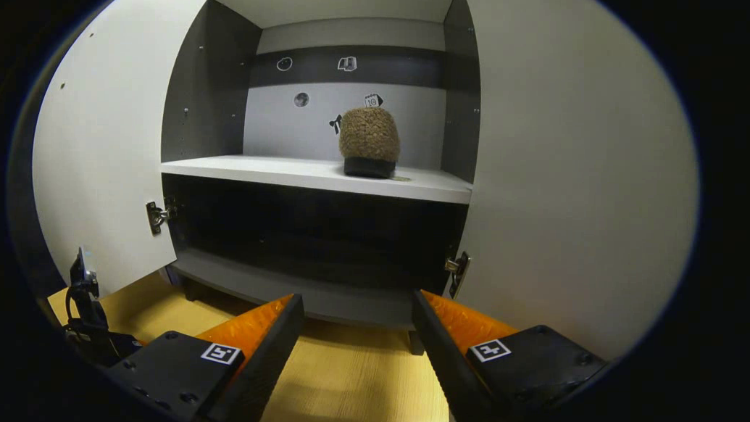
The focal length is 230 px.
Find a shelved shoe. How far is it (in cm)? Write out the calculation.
Pixel: (369, 142)
Edges: (338, 147), (399, 140)
Size in the image = sqrt((399 - 338)^2 + (147 - 140)^2) = 61 px
Physical size: about 7.0 cm
Depth = focal length * physical size / size in the image = 230 * 7.0 / 61 = 26.4 cm
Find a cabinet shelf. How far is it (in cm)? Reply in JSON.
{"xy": [265, 171], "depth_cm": 27.1}
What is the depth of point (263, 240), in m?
0.452
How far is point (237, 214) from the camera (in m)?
0.525
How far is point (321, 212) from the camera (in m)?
0.522
